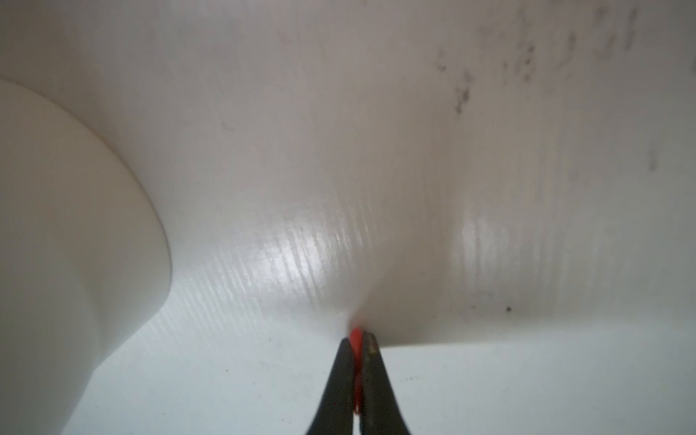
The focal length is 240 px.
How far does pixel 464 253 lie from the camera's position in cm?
8.1

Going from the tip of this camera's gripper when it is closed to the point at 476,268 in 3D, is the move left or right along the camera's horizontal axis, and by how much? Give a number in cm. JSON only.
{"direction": "right", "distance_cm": 4.1}

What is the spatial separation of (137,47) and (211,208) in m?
0.045

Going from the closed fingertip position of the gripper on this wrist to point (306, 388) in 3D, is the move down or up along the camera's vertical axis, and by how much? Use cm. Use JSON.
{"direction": "down", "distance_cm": 2.7}

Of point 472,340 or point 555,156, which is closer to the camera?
point 555,156

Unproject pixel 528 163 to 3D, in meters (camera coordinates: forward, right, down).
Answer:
(0.068, 0.049, -0.013)

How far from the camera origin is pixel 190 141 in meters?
0.075

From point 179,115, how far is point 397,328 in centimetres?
10.1

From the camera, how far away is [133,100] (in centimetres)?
7.1

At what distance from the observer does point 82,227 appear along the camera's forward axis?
0.213 feet

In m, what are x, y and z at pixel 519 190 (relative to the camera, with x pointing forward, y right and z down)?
(0.071, 0.048, -0.006)

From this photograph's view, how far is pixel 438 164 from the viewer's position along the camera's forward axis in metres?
0.071

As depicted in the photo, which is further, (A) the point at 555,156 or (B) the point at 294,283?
(B) the point at 294,283

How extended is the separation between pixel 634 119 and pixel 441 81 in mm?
50

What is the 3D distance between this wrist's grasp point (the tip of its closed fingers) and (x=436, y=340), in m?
0.033

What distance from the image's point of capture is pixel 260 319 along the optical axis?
0.102m

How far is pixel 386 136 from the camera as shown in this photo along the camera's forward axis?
0.069 metres

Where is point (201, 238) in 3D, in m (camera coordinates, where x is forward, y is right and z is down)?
(0.089, -0.056, 0.009)

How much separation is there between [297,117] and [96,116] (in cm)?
6.3

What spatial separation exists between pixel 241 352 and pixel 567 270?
0.429ft

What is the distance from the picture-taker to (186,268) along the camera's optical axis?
9.5cm

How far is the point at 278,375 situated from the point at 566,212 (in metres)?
0.128

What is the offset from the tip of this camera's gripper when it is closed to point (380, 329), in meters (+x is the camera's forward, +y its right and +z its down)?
(0.003, 0.010, -0.007)

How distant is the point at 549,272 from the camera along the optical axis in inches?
3.14

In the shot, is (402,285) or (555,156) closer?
(555,156)
